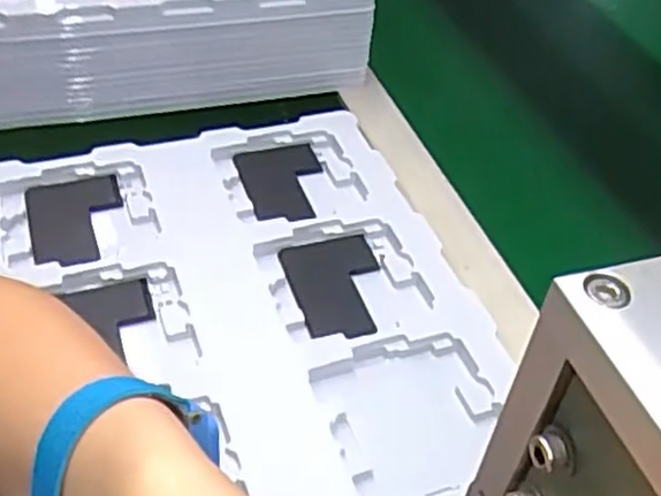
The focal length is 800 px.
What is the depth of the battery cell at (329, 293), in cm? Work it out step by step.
Edges: (349, 235), (349, 339)
Real size ~ 6.2 cm
Apparent size = 339 - 235 = 104 px
Depth = focal length * real size / apparent size = 800 * 6.2 / 104 = 47.7 cm
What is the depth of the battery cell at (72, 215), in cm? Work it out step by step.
Edges: (25, 203), (122, 203)
Real size ~ 6.1 cm
Apparent size = 122 - 25 = 97 px
Depth = focal length * real size / apparent size = 800 * 6.1 / 97 = 50.3 cm
